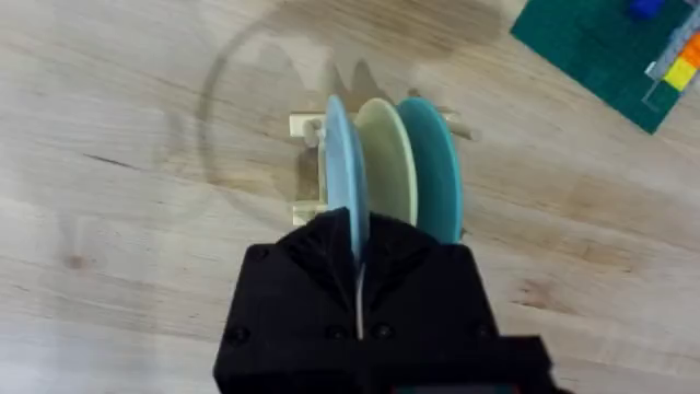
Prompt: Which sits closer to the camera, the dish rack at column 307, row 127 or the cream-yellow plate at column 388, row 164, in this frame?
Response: cream-yellow plate

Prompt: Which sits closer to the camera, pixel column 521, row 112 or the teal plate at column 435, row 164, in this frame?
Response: teal plate at column 435, row 164

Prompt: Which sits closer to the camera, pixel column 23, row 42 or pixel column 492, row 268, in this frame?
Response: pixel column 23, row 42

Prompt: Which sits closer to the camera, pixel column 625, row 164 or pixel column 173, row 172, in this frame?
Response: pixel column 173, row 172

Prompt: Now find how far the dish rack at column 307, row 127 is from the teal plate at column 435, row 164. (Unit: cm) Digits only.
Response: 10.0

